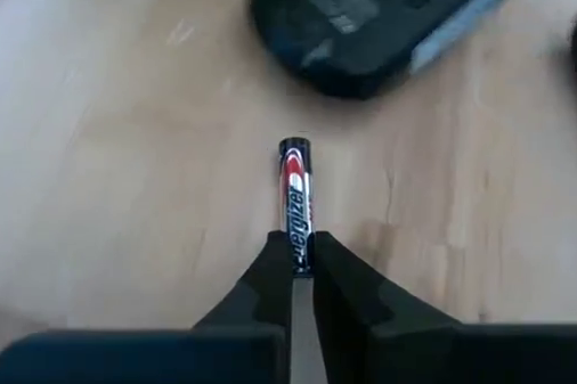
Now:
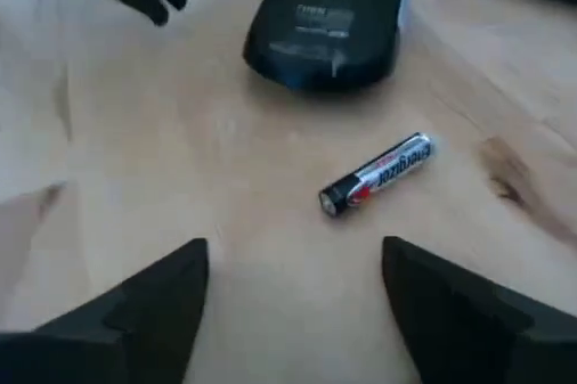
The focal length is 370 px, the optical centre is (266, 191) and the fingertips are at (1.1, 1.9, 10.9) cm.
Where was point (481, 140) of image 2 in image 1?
[378, 220]
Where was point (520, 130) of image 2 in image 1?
[421, 237]
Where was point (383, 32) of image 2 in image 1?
[390, 52]
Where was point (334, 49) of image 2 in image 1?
[326, 38]
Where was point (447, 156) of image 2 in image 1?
[330, 212]
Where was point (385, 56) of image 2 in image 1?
[371, 78]
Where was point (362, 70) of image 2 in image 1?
[333, 76]
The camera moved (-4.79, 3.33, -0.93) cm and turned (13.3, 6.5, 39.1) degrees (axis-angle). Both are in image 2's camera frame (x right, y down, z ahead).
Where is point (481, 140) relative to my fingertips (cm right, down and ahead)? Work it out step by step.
Match in image 1: (378, 220)
Lens distortion: small
With the camera's turn undone = (378, 220) rotated by (-13.3, -6.5, -39.1) degrees = (360, 236)
Shift in x = 360 - 481 = -121 px
Pixels from centre = 360 - 266 = 94 px
Depth = (focal length * move right - pixels from centre * move ahead) / shift = (370 * (-4.79) - 94 * (-0.93)) / (-121) = (-1772.3 - (-87.42)) / (-121) = -1684.88 / (-121) = 13.9 cm
Right of the camera = (x - centre x) * depth / focal length = (481 - 266) * 13.9 / 370 = 8.1 cm
Down from the camera = (y - centre y) * depth / focal length = (140 - 191) * 13.9 / 370 = -1.9 cm
From the fingertips = (right, down, depth) - fingertips = (8.1, -1.9, 13.9) - (1.1, 1.9, 10.9) = (7.0, -3.8, 3.0) cm
Would the fingertips close on that exact spot? no
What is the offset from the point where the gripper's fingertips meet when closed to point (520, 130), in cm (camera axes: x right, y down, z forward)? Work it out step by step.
Match in image 1: (421, 237)
Lens distortion: small
With the camera's turn undone = (421, 237) rotated by (-13.3, -6.5, -39.1) degrees = (402, 222)
Shift in x = 402 - 520 = -118 px
Pixels from centre = 402 - 266 = 136 px
Depth = (focal length * move right - pixels from centre * move ahead) / shift = (370 * (-4.79) - 136 * (-0.93)) / (-118) = (-1772.3 - (-126.48)) / (-118) = -1645.82 / (-118) = 13.9 cm
Right of the camera ≈ 9.7 cm
Down from the camera ≈ -2.3 cm
From the fingertips = (right, down, depth) - fingertips = (9.7, -2.3, 13.9) - (1.1, 1.9, 10.9) = (8.6, -4.2, 3.0) cm
Would the fingertips close on that exact spot? no
